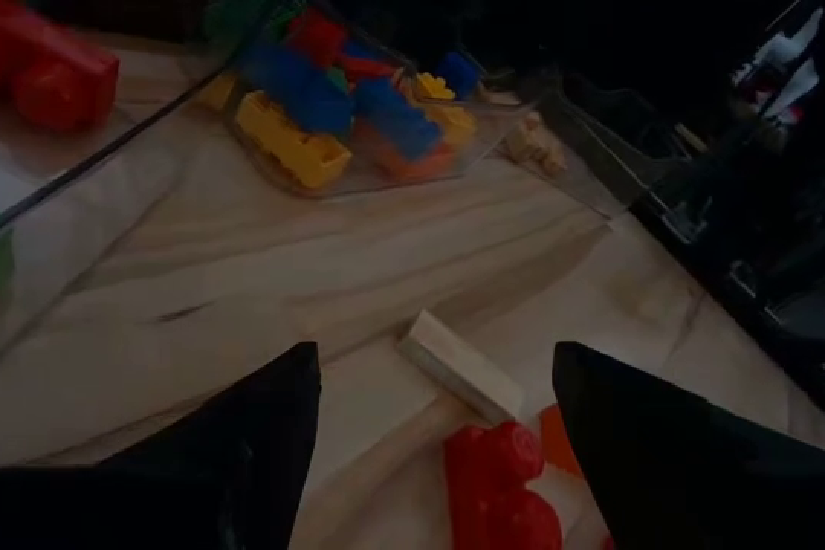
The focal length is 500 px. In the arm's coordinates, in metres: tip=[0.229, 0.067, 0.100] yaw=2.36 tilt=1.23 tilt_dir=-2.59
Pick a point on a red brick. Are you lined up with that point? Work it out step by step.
Red brick: pixel (500, 482)
Going straight down, the gripper lands at: (240, 531)
Offset right in the image ≈ 0.103 m
Offset up in the image ≈ 0.033 m
Image right, in the arm's axes = (cos(yaw), sin(yaw)) = (cos(2.36), sin(2.36)) = (-0.710, 0.704)
Image up, in the arm's axes = (-sin(yaw), cos(yaw)) = (-0.704, -0.710)
Move = offset right × image right + offset up × image up = 0.103 × (-0.710, 0.704) + 0.033 × (-0.704, -0.710) = (-0.096, 0.049) m
New position = tip + move = (0.229, 0.067) + (-0.096, 0.049) = (0.133, 0.116) m
Length of the move = √((-0.096)² + 0.049²) = 0.108 m
Lined up (within 0.02 m)? 0.108 ≥ 0.02, so no
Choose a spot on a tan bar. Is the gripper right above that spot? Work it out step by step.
Tan bar: pixel (462, 367)
Going straight down, the gripper lands at: (240, 531)
Offset right in the image ≈ 0.097 m
Offset up in the image ≈ 0.101 m
Image right, in the arm's axes = (cos(yaw), sin(yaw)) = (cos(2.36), sin(2.36)) = (-0.710, 0.704)
Image up, in the arm's axes = (-sin(yaw), cos(yaw)) = (-0.704, -0.710)
Move = offset right × image right + offset up × image up = 0.097 × (-0.710, 0.704) + 0.101 × (-0.704, -0.710) = (-0.140, -0.003) m
New position = tip + move = (0.229, 0.067) + (-0.140, -0.003) = (0.089, 0.064) m
Length of the move = √((-0.140)² + (-0.003)²) = 0.140 m
Lined up (within 0.02 m)? 0.140 ≥ 0.02, so no
